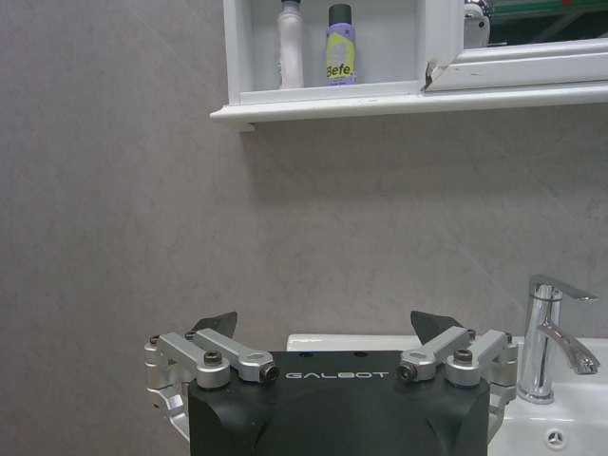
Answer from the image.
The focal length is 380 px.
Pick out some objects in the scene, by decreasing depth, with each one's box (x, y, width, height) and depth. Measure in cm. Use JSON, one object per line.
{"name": "white wall cabinet", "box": [211, 0, 397, 129], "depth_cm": 59.5}
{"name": "white bottle", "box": [277, 0, 27, 89], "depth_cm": 55.5}
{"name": "purple bottle", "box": [326, 4, 30, 82], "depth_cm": 54.2}
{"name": "chrome faucet", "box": [518, 276, 82, 128], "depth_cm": 52.7}
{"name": "white sink", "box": [287, 334, 321, 122], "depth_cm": 52.6}

